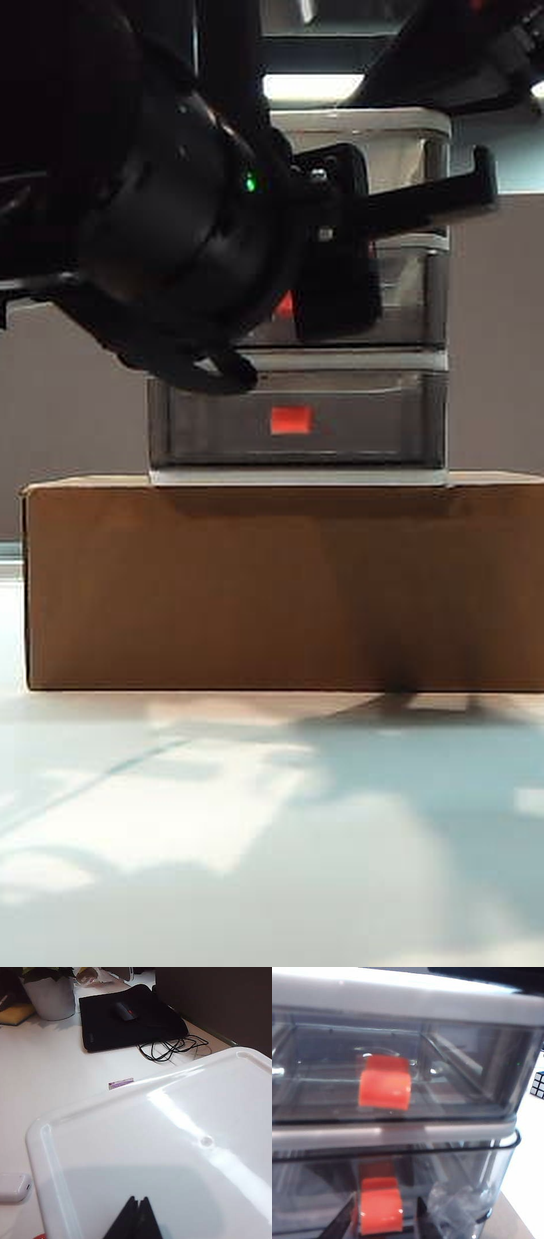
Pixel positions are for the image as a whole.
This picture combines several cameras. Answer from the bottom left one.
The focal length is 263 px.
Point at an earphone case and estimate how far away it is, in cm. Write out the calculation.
Pixel: (8, 1188)
Endpoints: (8, 1173), (8, 1203)
Size in pixels = 1203 - 1173 = 30 px
True size ~ 4.4 cm
Distance from the camera = focal length * true size / size in pixels = 263 * 4.4 / 30 = 38.6 cm
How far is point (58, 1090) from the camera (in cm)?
58.1
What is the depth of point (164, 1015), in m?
0.788
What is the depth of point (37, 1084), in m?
0.600
